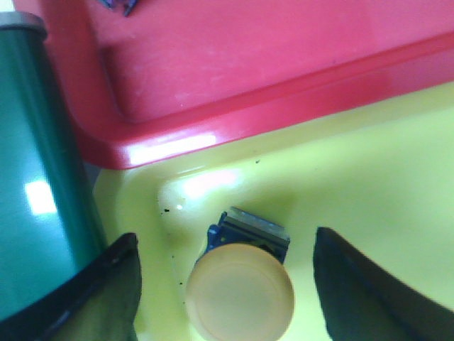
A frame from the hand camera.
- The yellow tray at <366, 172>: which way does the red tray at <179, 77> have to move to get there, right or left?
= right
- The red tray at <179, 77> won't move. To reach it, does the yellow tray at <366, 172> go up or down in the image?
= up
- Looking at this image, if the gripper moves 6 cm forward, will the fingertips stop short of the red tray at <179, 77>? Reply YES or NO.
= YES
